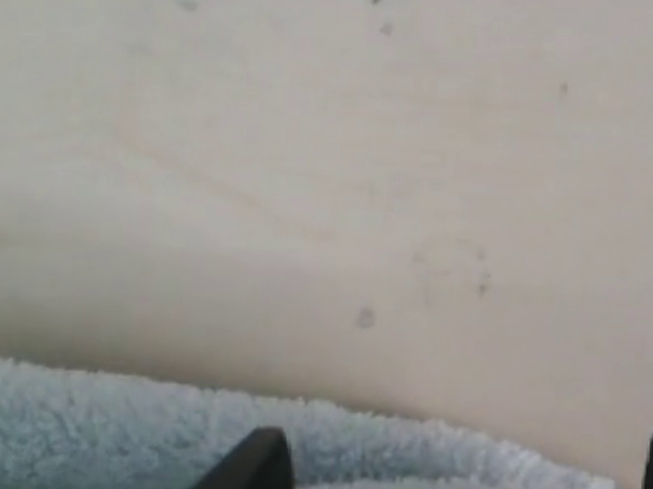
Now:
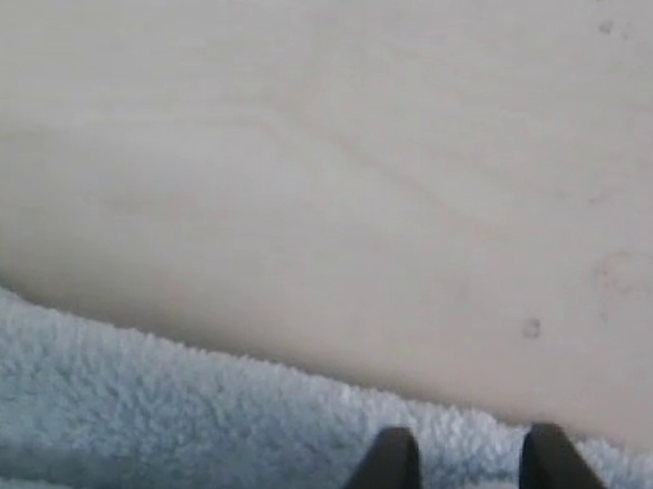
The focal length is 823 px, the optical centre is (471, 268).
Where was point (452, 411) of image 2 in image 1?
[298, 402]
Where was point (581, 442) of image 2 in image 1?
[421, 423]
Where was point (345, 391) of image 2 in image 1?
[191, 393]
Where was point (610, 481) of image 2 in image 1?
[443, 452]
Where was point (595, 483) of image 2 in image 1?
on the gripper
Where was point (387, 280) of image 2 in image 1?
[230, 288]
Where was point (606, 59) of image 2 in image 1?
[393, 59]
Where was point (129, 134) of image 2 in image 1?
out of view
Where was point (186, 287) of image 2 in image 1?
[50, 315]
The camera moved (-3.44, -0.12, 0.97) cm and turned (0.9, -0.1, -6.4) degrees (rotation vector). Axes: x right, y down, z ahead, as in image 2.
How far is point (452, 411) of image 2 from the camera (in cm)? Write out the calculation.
Same point in image 1: (298, 402)
Lens distortion: small
With the camera's turn undone = (298, 402) rotated by (-0.9, 0.1, 6.4) degrees = (284, 395)
Shift in x = 284 - 452 = -168 px
Pixels from centre = 284 - 471 = -187 px
Depth = (focal length · move right - pixels from centre · move ahead) / shift = (823 · (-3.44) - (-187) · 0.97) / (-168) = (-2831.12 - (-181.39)) / (-168) = -2649.73 / (-168) = 15.8 cm
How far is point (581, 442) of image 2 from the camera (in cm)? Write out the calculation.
Same point in image 1: (421, 423)
Lens distortion: small
With the camera's turn undone = (421, 423) rotated by (-0.9, 0.1, 6.4) degrees = (405, 430)
Shift in x = 405 - 581 = -176 px
Pixels from centre = 405 - 471 = -66 px
Depth = (focal length · move right - pixels from centre · move ahead) / shift = (823 · (-3.44) - (-66) · 0.97) / (-176) = (-2831.12 - (-64.02)) / (-176) = -2767.1 / (-176) = 15.7 cm
